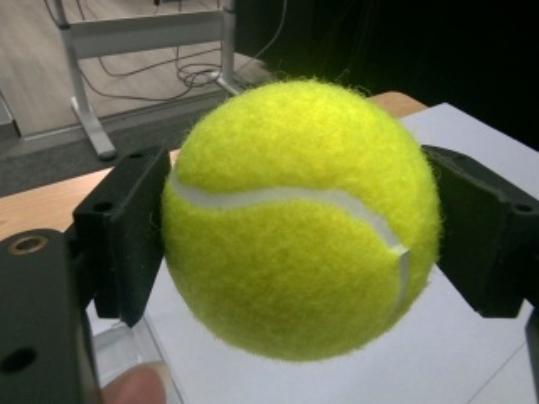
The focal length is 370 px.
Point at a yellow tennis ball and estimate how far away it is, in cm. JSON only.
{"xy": [300, 217], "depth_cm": 7.5}
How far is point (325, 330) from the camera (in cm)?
8.0
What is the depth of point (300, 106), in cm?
8.2
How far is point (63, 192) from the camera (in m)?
0.403
